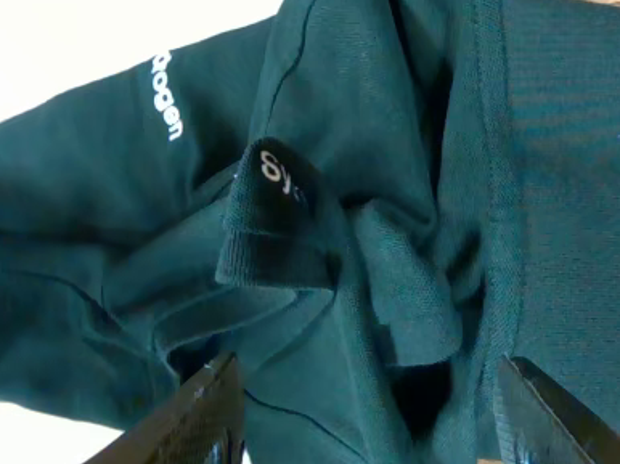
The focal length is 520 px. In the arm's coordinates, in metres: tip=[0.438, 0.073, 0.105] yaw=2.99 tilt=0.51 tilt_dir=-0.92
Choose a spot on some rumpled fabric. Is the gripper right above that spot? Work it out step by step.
Rumpled fabric: pixel (562, 142)
Spot straight below the gripper: (483, 267)
Gap right in the picture ≈ 0.025 m
Gap up in the picture ≈ 0.043 m
Picture right, in the arm's axes = (cos(yaw), sin(yaw)) = (cos(2.99), sin(2.99)) = (-0.989, 0.151)
Picture up, in the arm's axes = (-sin(yaw), cos(yaw)) = (-0.151, -0.989)
Move = gap right × picture right + gap up × picture up = 0.025 × (-0.989, 0.151) + 0.043 × (-0.151, -0.989) = (-0.031, -0.039) m
New position = tip + move = (0.438, 0.073) + (-0.031, -0.039) = (0.407, 0.034) m
Distance to move = √((-0.031)² + (-0.039)²) = 0.050 m
Lined up (within 0.02 m)? 0.050 ≥ 0.02, so no
